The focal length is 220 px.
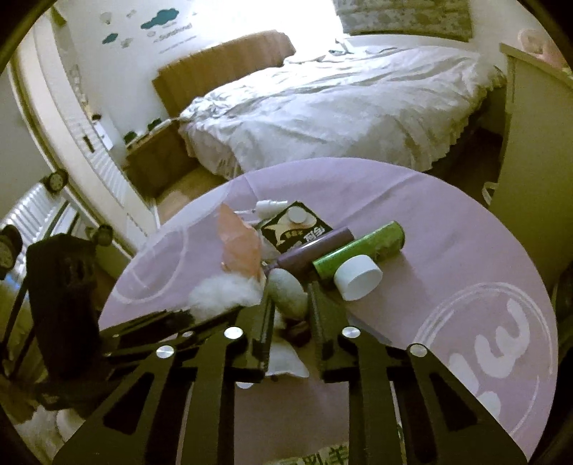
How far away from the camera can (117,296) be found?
0.26 metres

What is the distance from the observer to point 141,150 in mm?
1523

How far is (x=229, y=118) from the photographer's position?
119.4 centimetres

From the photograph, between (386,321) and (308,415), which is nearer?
(308,415)

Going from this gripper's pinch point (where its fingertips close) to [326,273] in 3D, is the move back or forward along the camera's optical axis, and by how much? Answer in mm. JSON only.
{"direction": "forward", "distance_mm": 45}

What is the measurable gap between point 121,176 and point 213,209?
4.694 ft

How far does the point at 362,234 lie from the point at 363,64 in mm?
1768

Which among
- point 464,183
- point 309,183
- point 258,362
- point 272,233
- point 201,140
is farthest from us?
point 201,140

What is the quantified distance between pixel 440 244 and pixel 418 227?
3.1cm

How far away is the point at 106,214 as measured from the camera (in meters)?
0.69

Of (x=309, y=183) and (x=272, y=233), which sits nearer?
(x=272, y=233)

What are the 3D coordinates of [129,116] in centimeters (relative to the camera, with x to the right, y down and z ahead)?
(-159.9, -124.4, 155.4)

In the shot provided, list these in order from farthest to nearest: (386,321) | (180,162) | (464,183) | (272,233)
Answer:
(180,162) > (464,183) > (272,233) > (386,321)

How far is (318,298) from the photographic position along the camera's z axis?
0.10m

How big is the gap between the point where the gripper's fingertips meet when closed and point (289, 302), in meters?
0.02

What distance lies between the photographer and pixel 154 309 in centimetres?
23.1

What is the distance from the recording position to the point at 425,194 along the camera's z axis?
22.0cm

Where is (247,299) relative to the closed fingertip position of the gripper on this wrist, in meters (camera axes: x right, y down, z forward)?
(-0.028, 0.006, 0.017)

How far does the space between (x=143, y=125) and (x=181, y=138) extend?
0.60m

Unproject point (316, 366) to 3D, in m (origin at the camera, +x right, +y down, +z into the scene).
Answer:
(0.023, 0.101, 0.153)

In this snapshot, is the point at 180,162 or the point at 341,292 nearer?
the point at 341,292

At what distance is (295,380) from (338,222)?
6.44 inches

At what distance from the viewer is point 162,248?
29.6 cm

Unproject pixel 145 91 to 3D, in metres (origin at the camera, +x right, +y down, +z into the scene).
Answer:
(-1.422, -1.487, 1.515)

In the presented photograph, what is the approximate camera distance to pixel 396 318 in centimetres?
15.6

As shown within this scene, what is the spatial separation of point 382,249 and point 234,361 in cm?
15.1

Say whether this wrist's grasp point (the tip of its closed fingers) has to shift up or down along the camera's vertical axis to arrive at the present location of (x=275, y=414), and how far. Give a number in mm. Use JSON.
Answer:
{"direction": "down", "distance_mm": 102}
